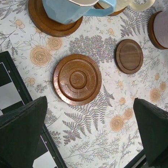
[request] Which way should I jog the tool to line it up with the orange-brown coaster at (76,79), left or right?
[reply] left
[request] Along the approach direction, how far must the gripper still advance to reach the orange-brown coaster at (76,79)?
[reply] 13.7 centimeters
